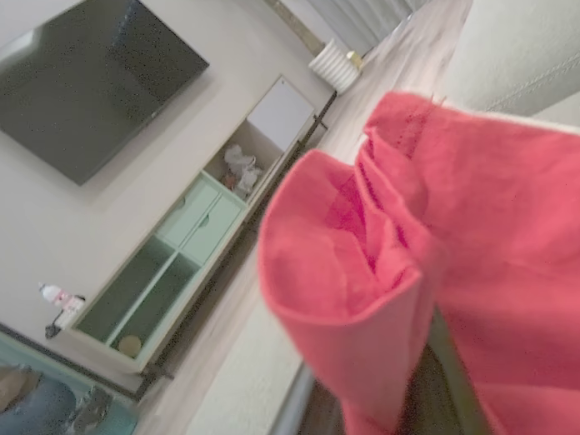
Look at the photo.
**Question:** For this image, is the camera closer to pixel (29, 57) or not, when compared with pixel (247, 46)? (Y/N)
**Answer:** Y

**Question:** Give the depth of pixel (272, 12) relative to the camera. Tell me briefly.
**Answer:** 3.58 m or so.

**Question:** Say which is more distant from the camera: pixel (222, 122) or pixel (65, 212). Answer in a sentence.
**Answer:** Pixel (222, 122) is deeper.

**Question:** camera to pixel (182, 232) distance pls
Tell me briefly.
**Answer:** Looks like 2.28 m.

